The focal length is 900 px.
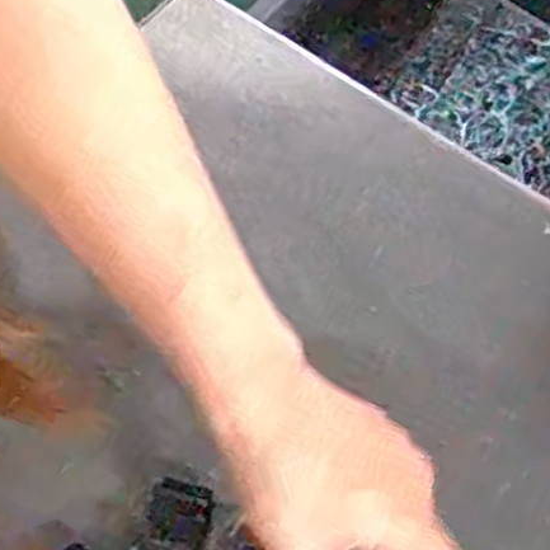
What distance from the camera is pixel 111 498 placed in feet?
1.414

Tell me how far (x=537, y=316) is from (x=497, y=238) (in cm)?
5.0

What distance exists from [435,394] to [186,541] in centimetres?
13.7

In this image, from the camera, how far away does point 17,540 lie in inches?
16.72

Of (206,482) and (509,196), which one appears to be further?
(509,196)

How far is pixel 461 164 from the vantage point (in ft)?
1.633

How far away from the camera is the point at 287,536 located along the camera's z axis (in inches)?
13.45

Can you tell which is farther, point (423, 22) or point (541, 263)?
point (423, 22)

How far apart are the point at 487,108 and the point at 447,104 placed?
0.033m

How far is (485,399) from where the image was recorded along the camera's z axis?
0.438 m

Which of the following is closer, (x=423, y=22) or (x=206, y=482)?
(x=206, y=482)

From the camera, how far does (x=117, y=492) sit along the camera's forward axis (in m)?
0.432

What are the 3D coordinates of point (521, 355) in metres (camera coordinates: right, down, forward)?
(0.126, 0.041, 0.449)

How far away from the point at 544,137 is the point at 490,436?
1.055 ft

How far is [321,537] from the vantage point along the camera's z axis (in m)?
0.343

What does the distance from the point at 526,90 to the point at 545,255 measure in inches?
10.06

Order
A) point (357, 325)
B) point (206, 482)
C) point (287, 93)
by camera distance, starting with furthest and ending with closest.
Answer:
point (287, 93), point (357, 325), point (206, 482)

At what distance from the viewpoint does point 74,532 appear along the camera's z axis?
42.6 cm

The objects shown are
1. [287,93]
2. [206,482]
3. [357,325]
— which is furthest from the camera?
[287,93]

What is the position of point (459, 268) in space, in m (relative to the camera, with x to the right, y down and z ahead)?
(0.100, -0.004, 0.479)

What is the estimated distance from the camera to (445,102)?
693 millimetres

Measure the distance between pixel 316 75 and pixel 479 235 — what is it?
14.4 centimetres

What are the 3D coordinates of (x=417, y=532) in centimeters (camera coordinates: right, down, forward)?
(5.7, 10.2, 35.3)
